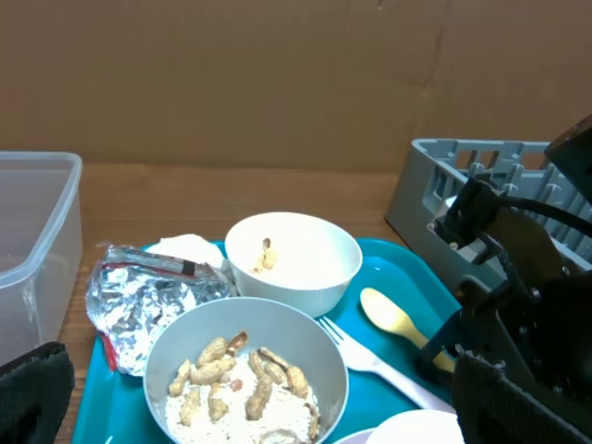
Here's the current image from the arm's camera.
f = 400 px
[request] Suppose wrapping paper unrolled sideways across the frame reached the foil wrapper at (x=146, y=287) first and the pale yellow spoon at (x=384, y=313) second. Which edge, left or right, did it start at?
[reply] left
[request] In this photo, which edge of the pale yellow spoon at (x=384, y=313) faces toward the foil wrapper at (x=146, y=287): right or left?
[reply] left
[request] Of the two upright gridlines in a rule-of-thirds overlay, which one, right or left, is closer to the teal tray at (x=116, y=418)?
[reply] left
